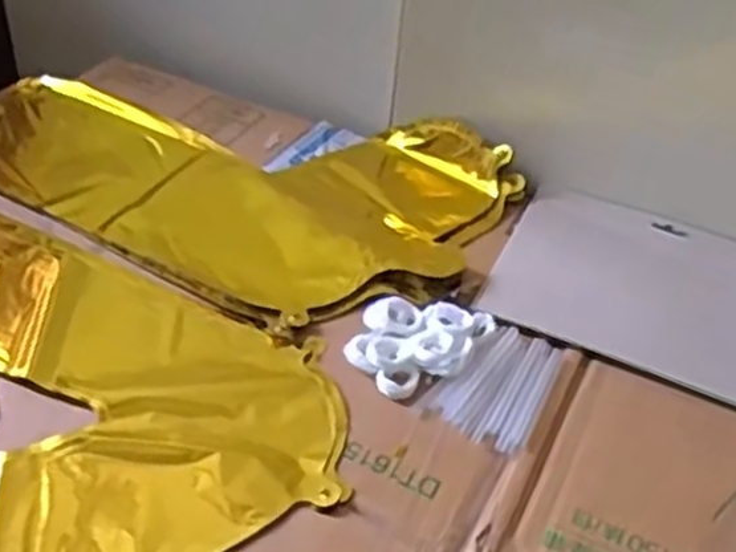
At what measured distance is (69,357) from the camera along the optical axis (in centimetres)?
52.9

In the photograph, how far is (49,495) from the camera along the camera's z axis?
1.507 feet

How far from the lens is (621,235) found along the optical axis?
67.4 centimetres

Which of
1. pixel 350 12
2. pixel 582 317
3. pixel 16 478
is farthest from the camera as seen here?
pixel 350 12

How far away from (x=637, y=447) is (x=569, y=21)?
0.30 meters

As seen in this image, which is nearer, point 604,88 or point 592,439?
point 592,439

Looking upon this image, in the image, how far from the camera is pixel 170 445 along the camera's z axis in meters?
0.49

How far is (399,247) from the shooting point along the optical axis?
2.064ft

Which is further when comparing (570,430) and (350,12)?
(350,12)

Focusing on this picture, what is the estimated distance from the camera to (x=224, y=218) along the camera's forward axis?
63.9 cm

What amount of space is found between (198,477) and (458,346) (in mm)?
175

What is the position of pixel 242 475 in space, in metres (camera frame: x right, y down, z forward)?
(-0.066, 0.104, 0.479)

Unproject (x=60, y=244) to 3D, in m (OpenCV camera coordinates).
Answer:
(-0.208, -0.021, 0.613)

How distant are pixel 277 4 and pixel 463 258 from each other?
0.72 metres

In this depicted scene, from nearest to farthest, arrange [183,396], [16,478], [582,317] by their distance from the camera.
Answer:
[16,478] < [183,396] < [582,317]

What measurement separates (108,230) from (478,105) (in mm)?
286

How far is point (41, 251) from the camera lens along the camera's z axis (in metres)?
0.61

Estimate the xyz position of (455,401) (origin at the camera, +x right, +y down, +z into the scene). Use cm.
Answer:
(5.0, 7.2, 53.1)

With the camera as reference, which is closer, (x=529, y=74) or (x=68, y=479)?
(x=68, y=479)

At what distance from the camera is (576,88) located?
0.67 metres

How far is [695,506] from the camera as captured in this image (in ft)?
1.62

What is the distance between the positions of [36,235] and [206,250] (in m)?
0.12

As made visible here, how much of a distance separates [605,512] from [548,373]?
9.7 centimetres
